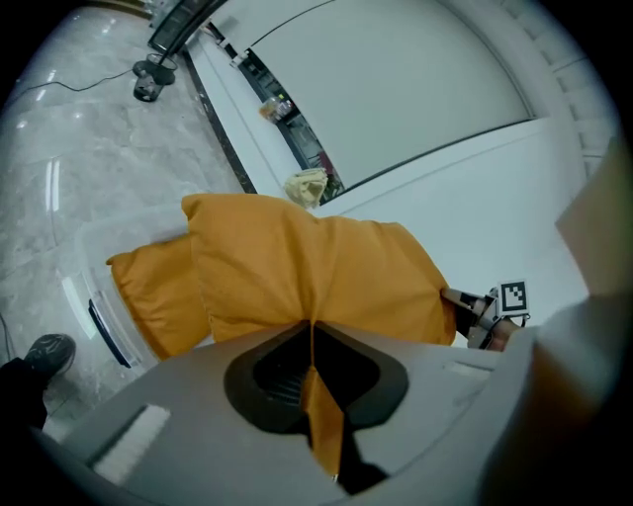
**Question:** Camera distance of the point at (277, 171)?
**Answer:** Approximately 887 mm.

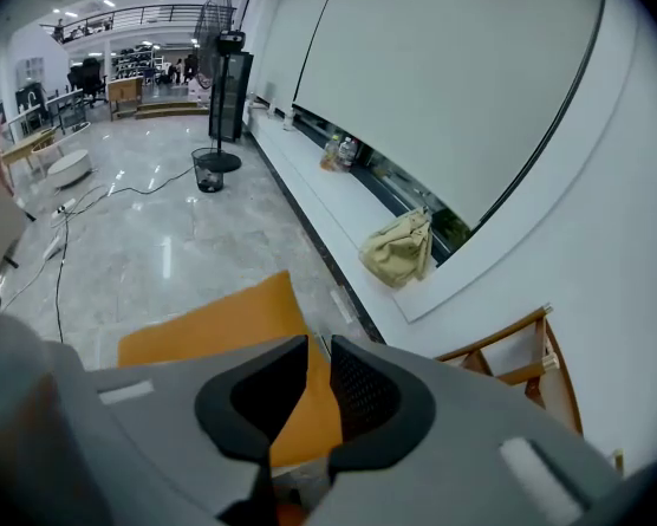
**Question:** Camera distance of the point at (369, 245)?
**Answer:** Approximately 602 mm.

